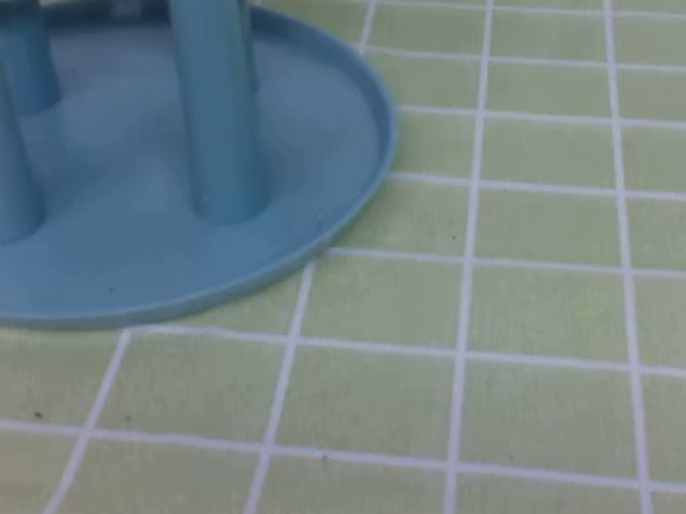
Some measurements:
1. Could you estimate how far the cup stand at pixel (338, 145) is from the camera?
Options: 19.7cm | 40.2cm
40.2cm
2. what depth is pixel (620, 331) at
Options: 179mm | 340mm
340mm
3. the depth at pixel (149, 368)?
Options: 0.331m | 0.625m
0.331m
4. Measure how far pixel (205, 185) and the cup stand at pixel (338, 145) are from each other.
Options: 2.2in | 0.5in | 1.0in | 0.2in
2.2in
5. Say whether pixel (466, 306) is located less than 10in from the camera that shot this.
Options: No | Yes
No
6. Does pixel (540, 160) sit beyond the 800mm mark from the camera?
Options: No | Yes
No
